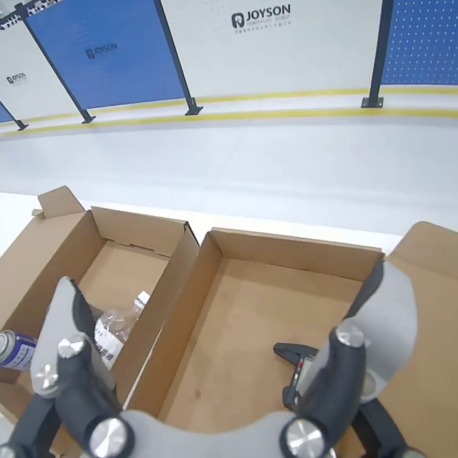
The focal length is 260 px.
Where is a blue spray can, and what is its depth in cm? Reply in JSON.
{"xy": [5, 348], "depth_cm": 30.9}
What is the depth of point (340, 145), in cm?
167.3
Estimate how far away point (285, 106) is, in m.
2.031
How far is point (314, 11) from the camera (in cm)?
151.3
